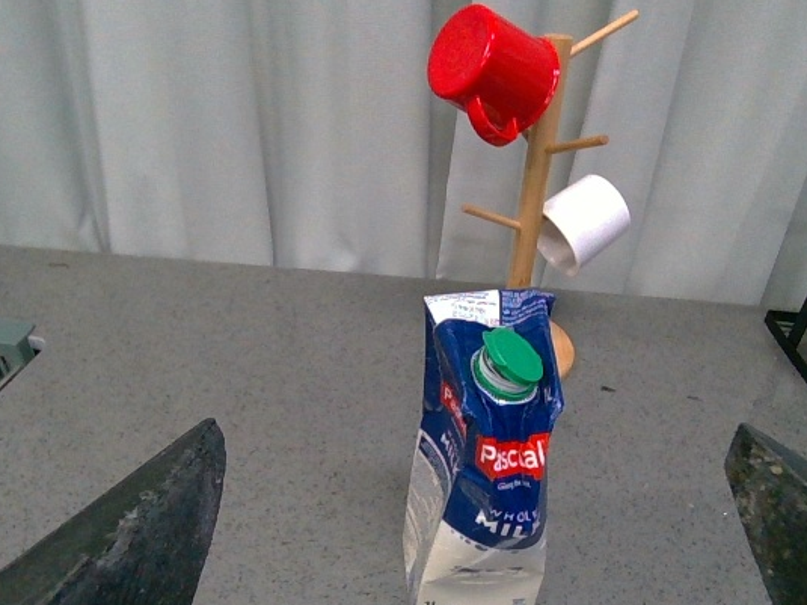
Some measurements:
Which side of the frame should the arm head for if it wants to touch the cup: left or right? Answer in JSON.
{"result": "right"}

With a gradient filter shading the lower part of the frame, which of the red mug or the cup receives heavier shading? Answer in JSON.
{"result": "the cup"}

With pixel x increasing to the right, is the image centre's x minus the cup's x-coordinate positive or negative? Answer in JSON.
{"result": "negative"}

